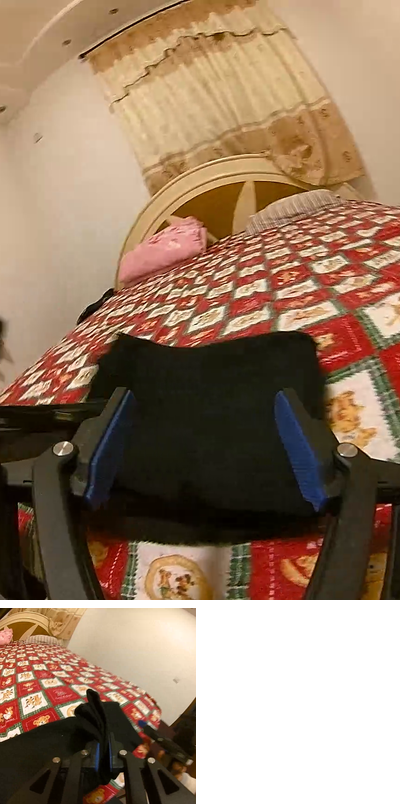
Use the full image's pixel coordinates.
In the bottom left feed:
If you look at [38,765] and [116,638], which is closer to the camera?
[38,765]

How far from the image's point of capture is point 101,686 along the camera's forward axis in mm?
424

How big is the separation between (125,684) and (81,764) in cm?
62.5

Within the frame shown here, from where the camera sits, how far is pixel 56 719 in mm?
194

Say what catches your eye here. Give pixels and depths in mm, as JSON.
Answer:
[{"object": "teddy-bear quilt", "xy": [36, 683], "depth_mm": 284}, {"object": "black pants", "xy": [49, 744], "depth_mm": 129}]

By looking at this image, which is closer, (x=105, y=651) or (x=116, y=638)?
(x=116, y=638)

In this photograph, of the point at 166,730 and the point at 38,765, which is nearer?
the point at 38,765

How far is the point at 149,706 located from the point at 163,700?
102.5 cm

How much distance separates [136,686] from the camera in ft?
2.326

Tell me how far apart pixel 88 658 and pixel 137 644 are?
1095 mm

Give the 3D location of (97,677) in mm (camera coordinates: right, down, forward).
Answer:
(-4, -178, 564)

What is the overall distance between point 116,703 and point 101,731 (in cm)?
16.7

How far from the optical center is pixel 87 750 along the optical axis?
8.0 centimetres

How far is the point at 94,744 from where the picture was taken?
9.2 cm

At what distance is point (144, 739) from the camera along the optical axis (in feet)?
0.799

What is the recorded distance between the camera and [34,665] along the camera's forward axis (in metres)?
0.386

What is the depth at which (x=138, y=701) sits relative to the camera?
16.43 inches

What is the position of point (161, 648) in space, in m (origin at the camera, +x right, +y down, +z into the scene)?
(0.946, -0.918, 0.951)
